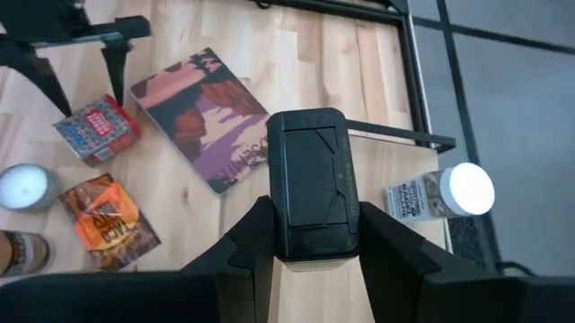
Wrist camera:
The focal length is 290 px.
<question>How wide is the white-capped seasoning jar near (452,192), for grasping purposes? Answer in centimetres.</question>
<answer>4.1 centimeters</answer>
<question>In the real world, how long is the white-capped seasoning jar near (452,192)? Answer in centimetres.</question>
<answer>10.7 centimeters</answer>
